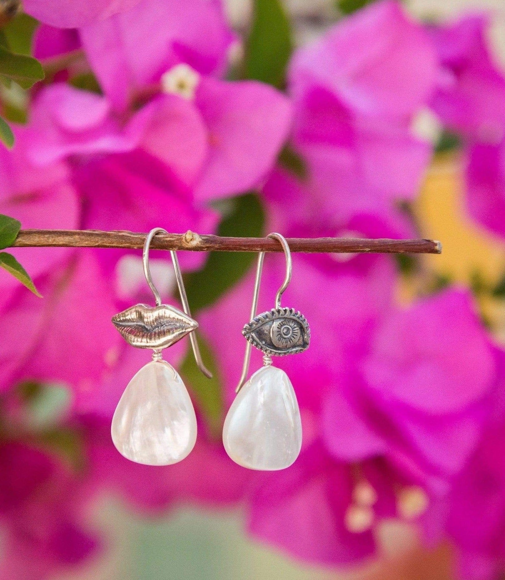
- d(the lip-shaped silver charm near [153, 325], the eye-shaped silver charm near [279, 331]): 0.9 inches
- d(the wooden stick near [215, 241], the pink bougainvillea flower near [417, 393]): 3.7 inches
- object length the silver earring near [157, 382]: 1.6 inches
